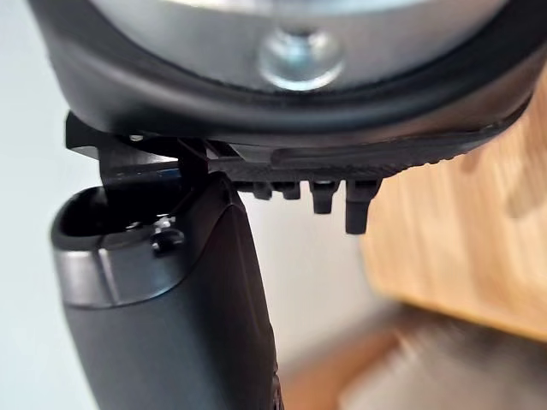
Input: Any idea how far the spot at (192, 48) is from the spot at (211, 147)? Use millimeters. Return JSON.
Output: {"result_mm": 27}
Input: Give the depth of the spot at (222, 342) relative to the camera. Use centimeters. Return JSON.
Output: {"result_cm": 6.0}
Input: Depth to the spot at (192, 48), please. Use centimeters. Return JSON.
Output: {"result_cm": 4.3}
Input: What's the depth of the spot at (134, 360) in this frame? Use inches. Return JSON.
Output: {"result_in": 2.0}
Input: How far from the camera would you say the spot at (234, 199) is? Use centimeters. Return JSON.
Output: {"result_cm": 7.4}
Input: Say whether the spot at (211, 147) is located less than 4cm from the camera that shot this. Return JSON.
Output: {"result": false}
